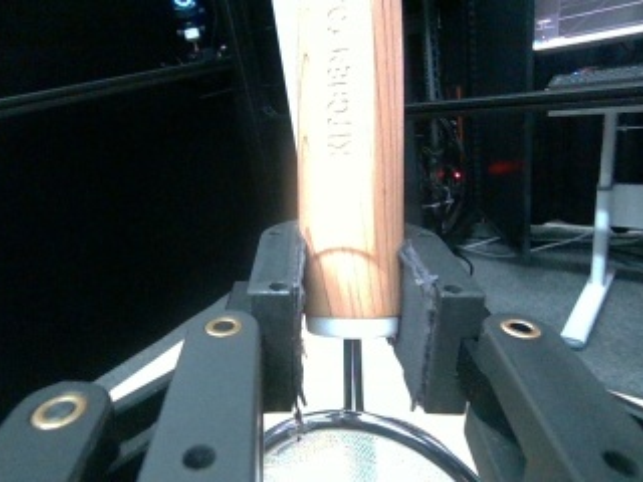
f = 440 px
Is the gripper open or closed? The gripper is closed around a handle.
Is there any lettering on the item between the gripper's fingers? Yes, there is lettering pressed into its surface.
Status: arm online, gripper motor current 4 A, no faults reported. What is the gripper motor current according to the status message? 4 A
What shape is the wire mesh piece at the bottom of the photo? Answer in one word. Round
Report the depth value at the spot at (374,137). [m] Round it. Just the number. 0.1
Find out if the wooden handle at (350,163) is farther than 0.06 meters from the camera Yes
